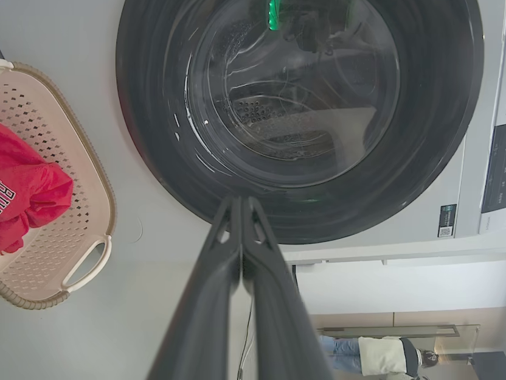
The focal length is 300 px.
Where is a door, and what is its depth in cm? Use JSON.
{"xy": [300, 87], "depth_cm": 45.4}
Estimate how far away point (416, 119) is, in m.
0.395
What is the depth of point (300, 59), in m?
0.437
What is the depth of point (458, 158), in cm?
43.4
